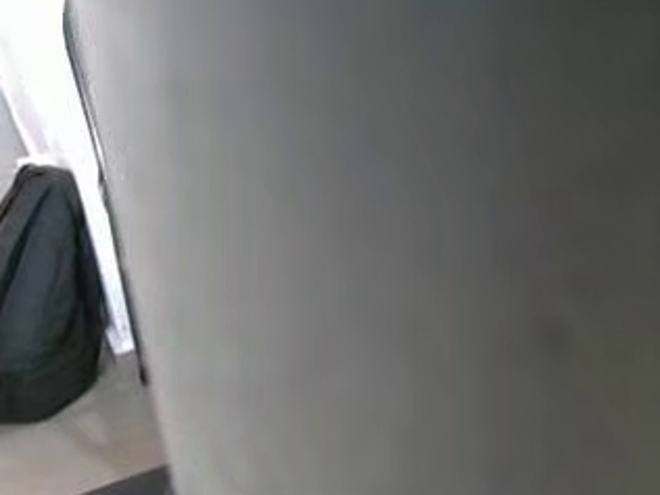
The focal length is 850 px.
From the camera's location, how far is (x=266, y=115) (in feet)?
0.147

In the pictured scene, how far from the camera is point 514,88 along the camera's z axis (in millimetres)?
40

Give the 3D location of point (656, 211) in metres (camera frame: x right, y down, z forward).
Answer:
(0.016, -0.002, 0.040)

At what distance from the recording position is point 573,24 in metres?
0.039

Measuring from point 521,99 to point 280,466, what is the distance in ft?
0.088

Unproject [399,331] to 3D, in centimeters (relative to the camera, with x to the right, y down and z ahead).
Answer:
(0.4, 0.5, 4.5)

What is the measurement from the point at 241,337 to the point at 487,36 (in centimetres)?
2.3

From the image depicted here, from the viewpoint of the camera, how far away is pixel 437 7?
40 millimetres

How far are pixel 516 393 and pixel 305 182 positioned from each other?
16mm

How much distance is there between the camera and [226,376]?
0.053 meters

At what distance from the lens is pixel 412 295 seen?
4.4cm

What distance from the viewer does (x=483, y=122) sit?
4.1cm

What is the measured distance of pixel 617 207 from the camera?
40 mm

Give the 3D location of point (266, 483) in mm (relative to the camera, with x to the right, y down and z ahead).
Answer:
(-4, 15, 53)

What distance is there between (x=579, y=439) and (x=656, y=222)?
0.013 metres

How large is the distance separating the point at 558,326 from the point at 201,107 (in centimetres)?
2.2

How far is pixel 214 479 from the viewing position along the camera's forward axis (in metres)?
0.057
